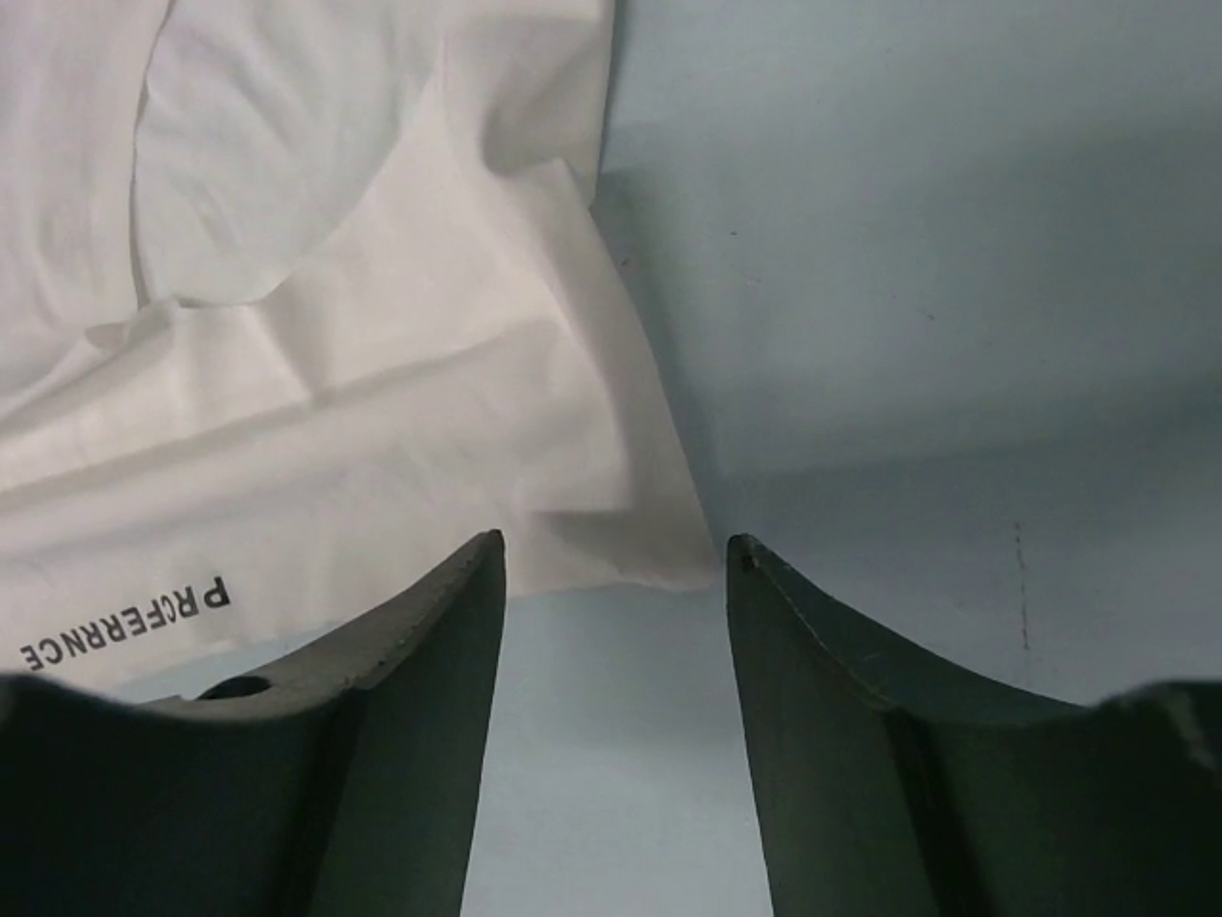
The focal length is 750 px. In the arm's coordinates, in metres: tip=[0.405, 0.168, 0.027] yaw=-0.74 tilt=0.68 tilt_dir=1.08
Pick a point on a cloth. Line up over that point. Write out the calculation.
Cloth: at (312, 285)
Where the gripper would land: (621, 535)
Error right in the image ≈ -0.070 m
Error up in the image ≈ 0.051 m
Image right, in the arm's axes = (cos(yaw), sin(yaw)) = (cos(-0.74), sin(-0.74)) = (0.738, -0.674)
Image up, in the arm's axes = (-sin(yaw), cos(yaw)) = (0.674, 0.738)
Move = error right · image right + error up · image up = -0.070 · (0.738, -0.674) + 0.051 · (0.674, 0.738) = (-0.017, 0.085) m
Goal = tip + move = (0.405, 0.168) + (-0.017, 0.085) = (0.388, 0.253) m
Length of the move = √((-0.017)² + 0.085²) = 0.087 m
Lined up to begin with (within 0.02 m)? 0.087 ≥ 0.02, so no
